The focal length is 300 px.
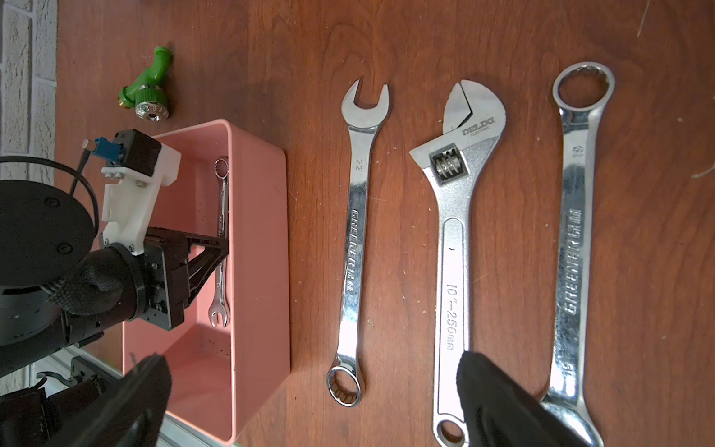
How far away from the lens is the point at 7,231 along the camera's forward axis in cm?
14.0

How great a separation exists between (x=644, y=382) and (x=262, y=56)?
1.219 ft

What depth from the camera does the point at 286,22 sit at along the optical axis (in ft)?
0.94

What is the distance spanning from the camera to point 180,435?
36.6cm

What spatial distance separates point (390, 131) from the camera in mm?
249

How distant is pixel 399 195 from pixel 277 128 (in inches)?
5.55

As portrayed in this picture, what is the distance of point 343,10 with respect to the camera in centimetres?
26.1

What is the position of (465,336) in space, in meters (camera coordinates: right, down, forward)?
(0.073, 0.073, 0.229)

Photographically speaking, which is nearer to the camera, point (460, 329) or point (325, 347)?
point (460, 329)

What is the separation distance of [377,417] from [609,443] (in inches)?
5.78

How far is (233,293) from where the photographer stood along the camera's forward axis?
217mm

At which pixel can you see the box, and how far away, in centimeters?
(258, 262), 24.6 centimeters

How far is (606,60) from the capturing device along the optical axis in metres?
0.20

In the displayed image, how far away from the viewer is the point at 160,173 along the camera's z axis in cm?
21.7

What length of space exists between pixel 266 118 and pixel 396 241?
17.6 cm

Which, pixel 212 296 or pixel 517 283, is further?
pixel 212 296

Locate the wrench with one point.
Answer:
[222, 197]

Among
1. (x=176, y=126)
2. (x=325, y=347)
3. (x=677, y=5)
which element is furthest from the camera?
(x=176, y=126)

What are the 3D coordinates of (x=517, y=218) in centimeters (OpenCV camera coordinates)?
(10.5, -0.4, 21.8)
